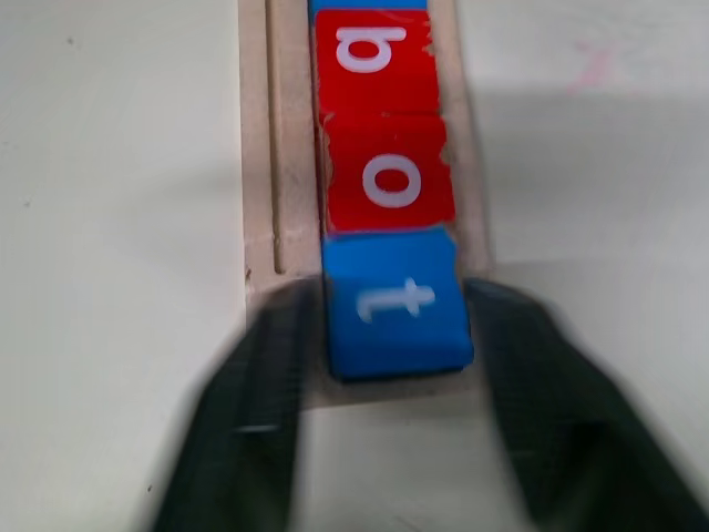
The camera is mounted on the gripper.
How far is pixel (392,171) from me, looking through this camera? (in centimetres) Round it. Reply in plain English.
In this image, the depth of pixel (392,171) is roughly 11 cm.
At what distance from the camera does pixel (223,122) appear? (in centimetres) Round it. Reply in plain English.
The camera is separated from pixel (223,122) by 12 cm.
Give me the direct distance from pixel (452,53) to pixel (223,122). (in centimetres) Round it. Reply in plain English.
The estimated distance from pixel (223,122) to pixel (452,53) is 7 cm.
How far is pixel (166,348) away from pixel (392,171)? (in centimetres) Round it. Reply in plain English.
The 3D distance between pixel (166,348) and pixel (392,171) comes to 7 cm.
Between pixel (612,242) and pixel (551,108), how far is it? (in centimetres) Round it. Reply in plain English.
The real-world distance between pixel (551,108) and pixel (612,242) is approximately 4 cm.
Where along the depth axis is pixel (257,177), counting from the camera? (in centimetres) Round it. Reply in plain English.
The distance between the lens and pixel (257,177) is 11 cm.
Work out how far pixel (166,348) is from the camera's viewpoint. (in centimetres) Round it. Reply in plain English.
The distance between the camera and pixel (166,348) comes out to 11 cm.
